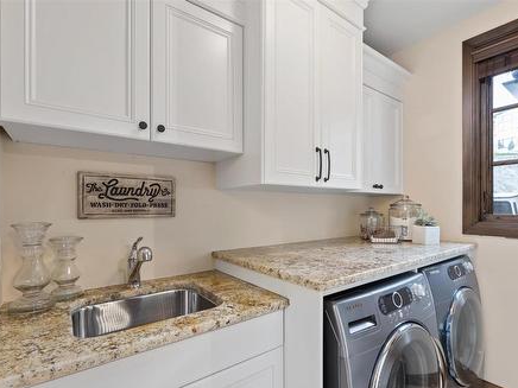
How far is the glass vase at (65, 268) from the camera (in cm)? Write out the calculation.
Endpoints: (65, 235), (67, 299)
Real span: about 24.5 cm
Span in the image = sqrt((67 - 65)^2 + (299 - 235)^2) = 64 px
Focal length: about 280 px
Depth = focal length * real span / span in the image = 280 * 24.5 / 64 = 107.2 cm
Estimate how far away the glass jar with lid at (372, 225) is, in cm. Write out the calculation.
Endpoints: (368, 208), (368, 240)
Real span: about 24.9 cm
Span in the image = 240 - 208 = 32 px
Depth = focal length * real span / span in the image = 280 * 24.9 / 32 = 217.9 cm
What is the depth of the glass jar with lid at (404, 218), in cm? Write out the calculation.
Endpoints: (405, 195), (405, 240)
Real span: about 33.6 cm
Span in the image = 240 - 195 = 45 px
Depth = focal length * real span / span in the image = 280 * 33.6 / 45 = 209.1 cm
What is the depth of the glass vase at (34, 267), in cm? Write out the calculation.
Endpoints: (31, 222), (31, 311)
Real span: about 31.4 cm
Span in the image = 311 - 222 = 89 px
Depth = focal length * real span / span in the image = 280 * 31.4 / 89 = 98.8 cm
